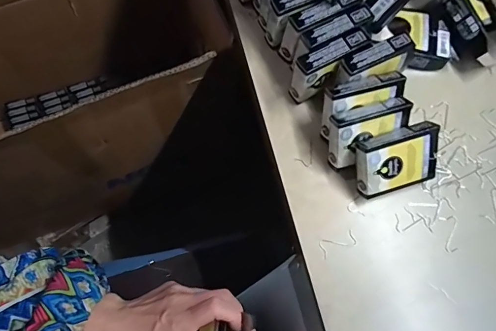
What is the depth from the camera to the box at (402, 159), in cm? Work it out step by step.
Edges: (356, 171), (437, 148)
Actual span across the view ≈ 8.1 cm
Apparent span = √((437 - 356)² + (171 - 148)²) = 84 px
Focal length ≈ 370 px
Distance = focal length × actual span / apparent span = 370 × 8.1 / 84 = 35.7 cm
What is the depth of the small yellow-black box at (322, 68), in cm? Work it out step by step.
Edges: (291, 98), (362, 28)
Actual span across the view ≈ 10.0 cm
Apparent span = √((362 - 291)² + (98 - 28)²) = 100 px
Distance = focal length × actual span / apparent span = 370 × 10.0 / 100 = 37.0 cm
